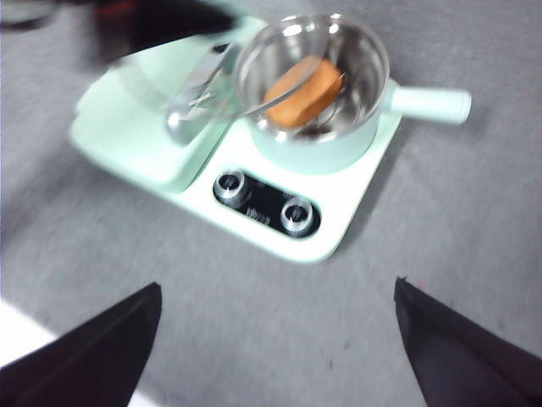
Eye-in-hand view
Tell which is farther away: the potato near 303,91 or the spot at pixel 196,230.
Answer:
the spot at pixel 196,230
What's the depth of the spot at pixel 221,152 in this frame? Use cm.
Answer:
~46.6 centimetres
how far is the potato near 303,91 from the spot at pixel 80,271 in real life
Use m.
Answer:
~0.359 metres
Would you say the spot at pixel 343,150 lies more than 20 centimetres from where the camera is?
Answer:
yep
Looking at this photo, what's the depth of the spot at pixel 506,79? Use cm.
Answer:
~51.6 centimetres
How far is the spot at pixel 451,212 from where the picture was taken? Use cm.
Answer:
~46.1 centimetres
